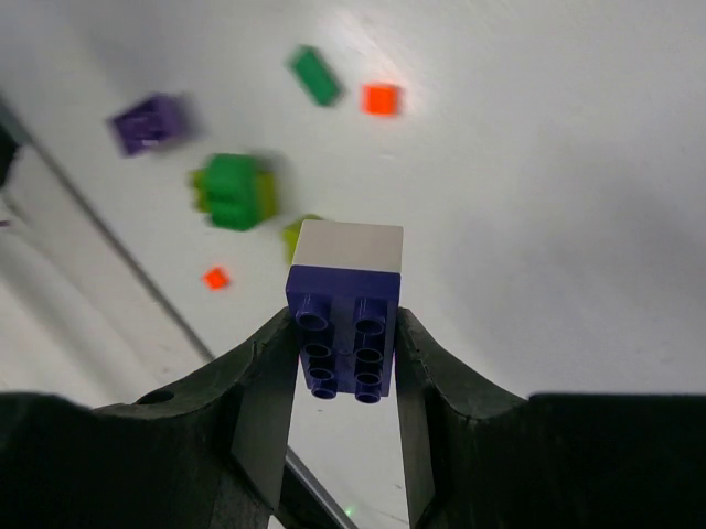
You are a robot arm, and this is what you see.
Q1. To widen the gap between the dark green square plastic brick at (307, 65) and the purple lego at (152, 121) by nudging only the purple lego at (152, 121), which side of the purple lego at (152, 121) do you touch, right or left, in the camera's view?
a) left b) right
A1. b

Q2. Wiping the photo from its right edge toward its left edge, which gets reached sooner, the purple lego at (152, 121) or the purple brick at (344, 309)?
a) the purple lego b) the purple brick
A2. b

Q3. Zoomed in at the bottom of this image and scrolling up, which of the purple lego at (152, 121) or the purple brick at (344, 309) comes into view first?
a) the purple lego b) the purple brick
A3. b

